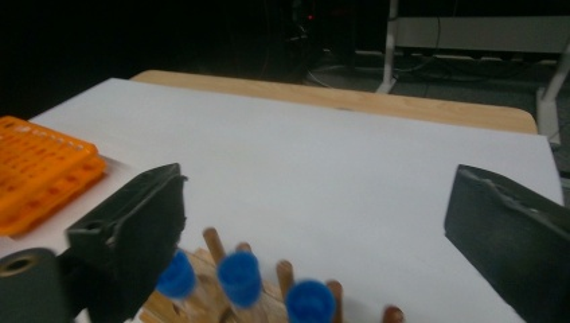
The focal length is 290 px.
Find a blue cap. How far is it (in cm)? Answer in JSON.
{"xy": [309, 299], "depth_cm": 10.4}
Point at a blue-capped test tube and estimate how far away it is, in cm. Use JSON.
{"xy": [179, 285], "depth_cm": 10.4}
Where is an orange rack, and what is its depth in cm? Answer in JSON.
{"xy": [53, 164], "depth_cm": 33.6}
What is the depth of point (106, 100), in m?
0.579
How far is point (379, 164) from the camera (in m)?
0.329
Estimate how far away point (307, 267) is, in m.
0.244
